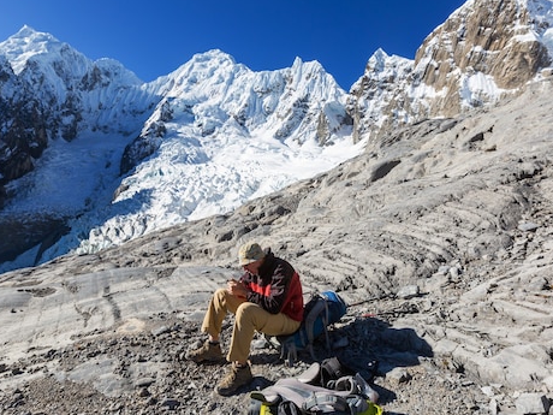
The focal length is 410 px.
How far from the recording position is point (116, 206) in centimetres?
4549

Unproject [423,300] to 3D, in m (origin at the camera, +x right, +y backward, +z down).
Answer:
(2.18, -6.19, 1.37)

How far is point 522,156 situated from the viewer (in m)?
10.3

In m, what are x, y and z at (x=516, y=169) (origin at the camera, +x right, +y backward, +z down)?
(5.56, -9.73, -0.89)

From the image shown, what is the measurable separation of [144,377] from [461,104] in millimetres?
62854

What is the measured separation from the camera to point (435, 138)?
17415 millimetres

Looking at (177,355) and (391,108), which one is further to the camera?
(391,108)

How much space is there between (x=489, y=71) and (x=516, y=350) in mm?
66253

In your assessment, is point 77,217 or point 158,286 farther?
point 77,217

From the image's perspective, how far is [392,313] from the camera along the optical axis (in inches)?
229

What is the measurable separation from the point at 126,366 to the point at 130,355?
0.36 m

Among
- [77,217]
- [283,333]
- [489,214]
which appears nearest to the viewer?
[283,333]

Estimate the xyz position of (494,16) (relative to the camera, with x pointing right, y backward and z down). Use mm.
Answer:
(32729, -62786, -28708)

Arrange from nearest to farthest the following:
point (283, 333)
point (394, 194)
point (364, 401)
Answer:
point (364, 401), point (283, 333), point (394, 194)

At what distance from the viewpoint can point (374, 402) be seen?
11.2ft

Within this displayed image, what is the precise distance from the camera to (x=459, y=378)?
4.08 m

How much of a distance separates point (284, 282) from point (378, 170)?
1206cm

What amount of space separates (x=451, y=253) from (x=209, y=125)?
7104 centimetres

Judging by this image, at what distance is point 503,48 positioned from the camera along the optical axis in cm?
5973

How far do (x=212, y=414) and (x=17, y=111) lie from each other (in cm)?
8902

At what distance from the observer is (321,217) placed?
13.7m

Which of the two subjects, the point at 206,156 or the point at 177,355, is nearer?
the point at 177,355

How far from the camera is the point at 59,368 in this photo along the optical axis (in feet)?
16.7
